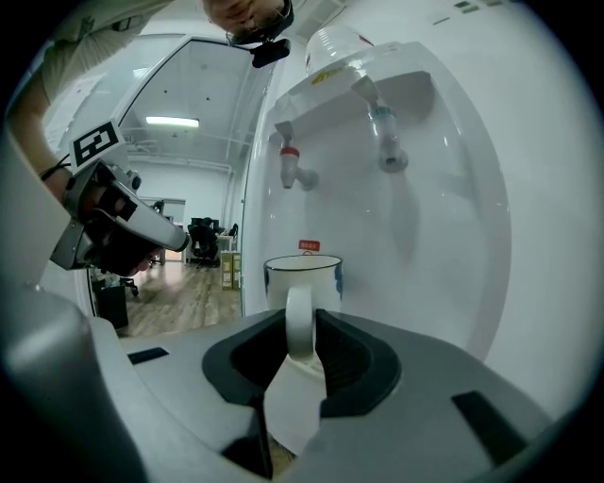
- How far is it from the red tap located at (293, 166) over to the surface at (177, 280) (inches)? Round it. Number only.
= 100
- Which is the far one, the blue tap located at (385, 147) or the red tap located at (293, 166)?
= red tap
- Is the distance from the camera to the surface at (382, 130) greater than the distance to the surface at (233, 261)?
= No.
- How far away from the viewer does the surface at (177, 280) sit (inches)? Round it. Number only.
= 68
- Camera-to-surface at (406, 137) range (inches)? Round it. Number only.
= 4
- How much distance separates the camera from the cup located at (305, 274) (inches)? Round it. Number only.
= 4
- From where this photo was taken, how far away is the surface at (325, 204) (inches)? Round it. Number only.
= 7
